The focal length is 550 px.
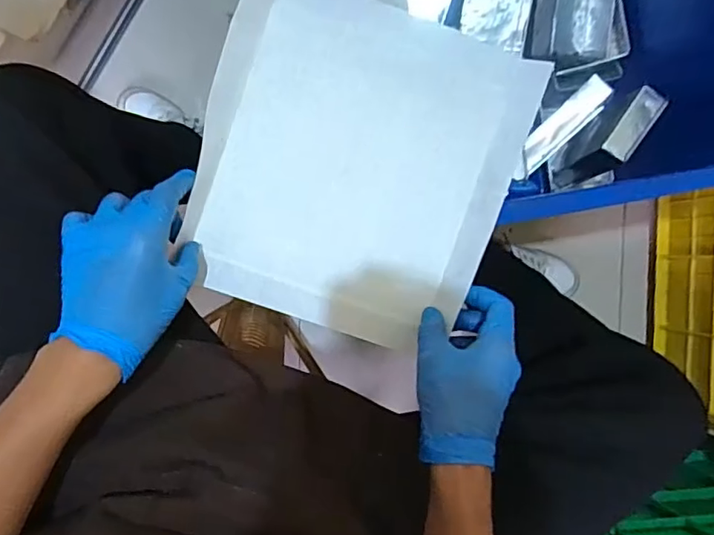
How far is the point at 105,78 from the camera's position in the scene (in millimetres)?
905

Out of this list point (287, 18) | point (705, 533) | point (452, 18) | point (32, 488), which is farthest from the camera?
point (452, 18)

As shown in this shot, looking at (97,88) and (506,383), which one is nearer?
(506,383)

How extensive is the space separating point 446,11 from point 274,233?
0.609 m

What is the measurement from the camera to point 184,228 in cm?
43.7

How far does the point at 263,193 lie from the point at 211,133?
7.0cm

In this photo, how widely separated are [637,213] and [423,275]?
2.396ft

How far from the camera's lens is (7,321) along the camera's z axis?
17.35 inches

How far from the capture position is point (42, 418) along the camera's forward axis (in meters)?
0.327

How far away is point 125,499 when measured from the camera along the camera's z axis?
0.364 m

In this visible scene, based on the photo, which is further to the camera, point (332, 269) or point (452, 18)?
point (452, 18)

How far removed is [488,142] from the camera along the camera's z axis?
1.692 feet

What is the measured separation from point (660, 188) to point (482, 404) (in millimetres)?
376

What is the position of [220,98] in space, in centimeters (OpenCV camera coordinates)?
(-11.7, -14.2, 46.2)

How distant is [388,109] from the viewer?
51.7 cm

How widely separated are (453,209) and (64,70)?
2.249ft

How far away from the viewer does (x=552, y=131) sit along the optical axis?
0.875 m

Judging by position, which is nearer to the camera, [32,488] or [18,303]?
[32,488]

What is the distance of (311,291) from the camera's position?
0.495 m

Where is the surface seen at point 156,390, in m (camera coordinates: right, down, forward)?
(-0.161, 0.098, 0.419)

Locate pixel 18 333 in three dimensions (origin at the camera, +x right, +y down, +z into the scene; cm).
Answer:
(-29.1, 5.7, 44.1)

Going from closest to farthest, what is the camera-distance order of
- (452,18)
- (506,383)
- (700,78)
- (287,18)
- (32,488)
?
1. (32,488)
2. (506,383)
3. (287,18)
4. (700,78)
5. (452,18)

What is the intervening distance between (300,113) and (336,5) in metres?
0.097
